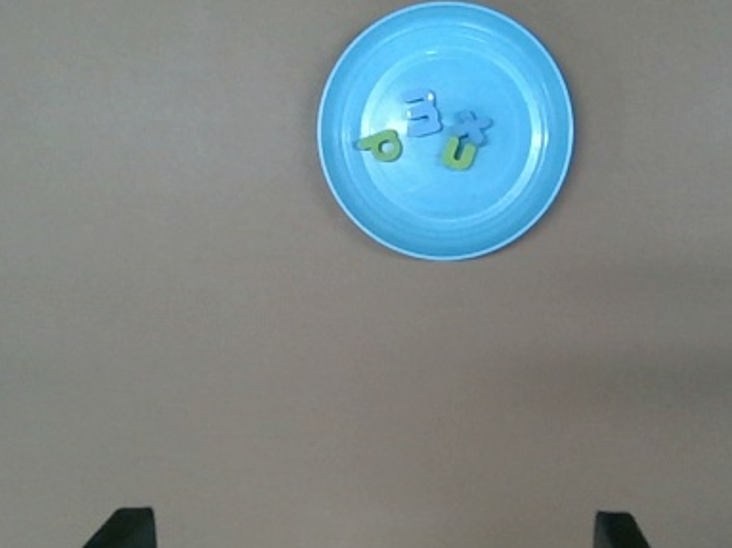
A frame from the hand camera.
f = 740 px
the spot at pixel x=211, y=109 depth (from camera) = 61.8 centimetres.
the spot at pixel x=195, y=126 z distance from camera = 62.1 centimetres.
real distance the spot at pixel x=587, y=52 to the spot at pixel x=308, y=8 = 22.6 centimetres.
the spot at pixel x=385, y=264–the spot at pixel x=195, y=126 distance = 19.3 centimetres.
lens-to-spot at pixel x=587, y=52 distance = 57.8 centimetres.
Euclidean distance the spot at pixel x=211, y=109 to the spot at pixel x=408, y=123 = 16.3 centimetres.
